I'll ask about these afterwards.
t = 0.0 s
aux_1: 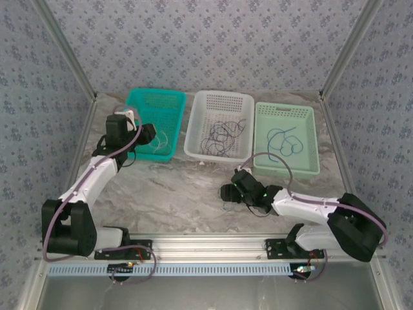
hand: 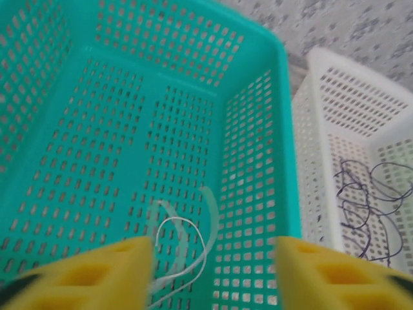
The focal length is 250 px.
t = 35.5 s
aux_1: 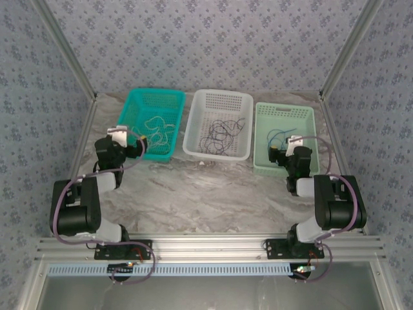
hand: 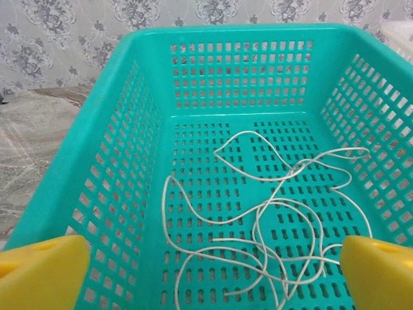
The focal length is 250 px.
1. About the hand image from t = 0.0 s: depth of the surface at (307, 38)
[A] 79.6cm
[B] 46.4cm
B
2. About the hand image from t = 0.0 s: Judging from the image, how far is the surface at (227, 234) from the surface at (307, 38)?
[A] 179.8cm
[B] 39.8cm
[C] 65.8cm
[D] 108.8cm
B
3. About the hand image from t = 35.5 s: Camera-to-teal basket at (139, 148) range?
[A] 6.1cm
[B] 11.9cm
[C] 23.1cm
C
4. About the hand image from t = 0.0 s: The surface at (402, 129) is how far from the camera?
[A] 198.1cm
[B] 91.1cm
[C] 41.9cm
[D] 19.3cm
C
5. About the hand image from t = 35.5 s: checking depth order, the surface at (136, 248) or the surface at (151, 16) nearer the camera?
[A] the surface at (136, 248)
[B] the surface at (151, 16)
A
